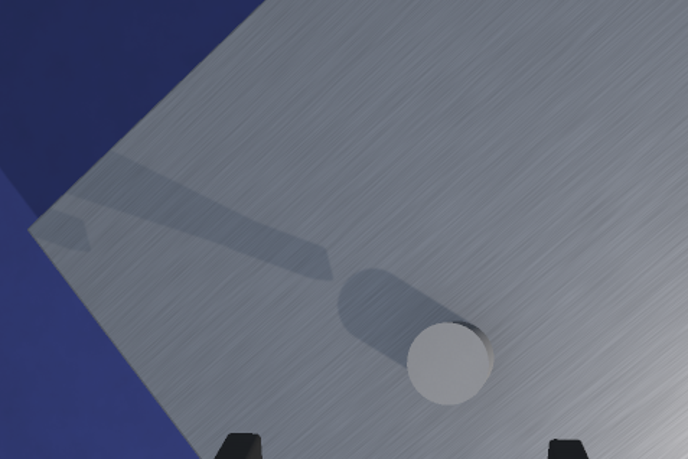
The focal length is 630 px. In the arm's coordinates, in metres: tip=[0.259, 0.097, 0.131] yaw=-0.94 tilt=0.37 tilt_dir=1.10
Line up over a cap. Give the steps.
Cap: at (450, 363)
Spot straight below the gripper: (449, 404)
Gap right in the picture: about 0.003 m
Gap up in the picture: about 0.020 m
Picture right, in the arm's axes = (cos(yaw), sin(yaw)) = (cos(-0.94), sin(-0.94)) = (0.590, -0.808)
Picture up, in the arm's axes = (-sin(yaw), cos(yaw)) = (0.808, 0.590)
Move = gap right * picture right + gap up * picture up = 0.003 * (0.590, -0.808) + 0.020 * (0.808, 0.590) = (0.018, 0.009) m
Target = tip + move = (0.259, 0.097) + (0.018, 0.009) = (0.277, 0.106) m
Length of the move = sqrt(0.018^2 + 0.009^2) = 0.02012 m
Already lined up (within 0.02 m)? 0.02012 >= 0.02, so no
